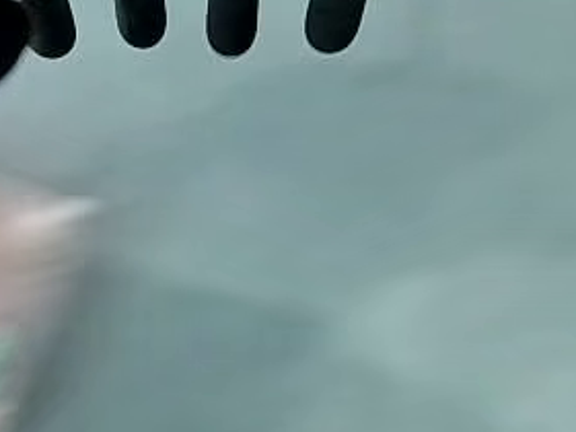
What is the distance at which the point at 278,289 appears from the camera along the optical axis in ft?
1.248

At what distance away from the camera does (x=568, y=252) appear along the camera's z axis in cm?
46.3

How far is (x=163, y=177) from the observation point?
1.032 feet

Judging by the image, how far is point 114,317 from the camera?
343 mm

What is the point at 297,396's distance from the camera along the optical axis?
1.412ft

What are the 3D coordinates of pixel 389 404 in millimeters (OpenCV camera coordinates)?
(67, 129, 472)

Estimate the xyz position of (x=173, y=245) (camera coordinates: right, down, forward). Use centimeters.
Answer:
(-6.0, 1.6, 33.6)

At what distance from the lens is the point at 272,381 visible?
0.415m

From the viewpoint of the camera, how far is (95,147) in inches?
11.47

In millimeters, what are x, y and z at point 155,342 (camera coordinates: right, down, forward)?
(-75, 71, 362)

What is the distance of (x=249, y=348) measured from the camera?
0.393 metres

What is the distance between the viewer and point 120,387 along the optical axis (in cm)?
36.8

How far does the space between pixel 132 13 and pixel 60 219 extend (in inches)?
6.45

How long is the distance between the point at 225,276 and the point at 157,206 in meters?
0.063
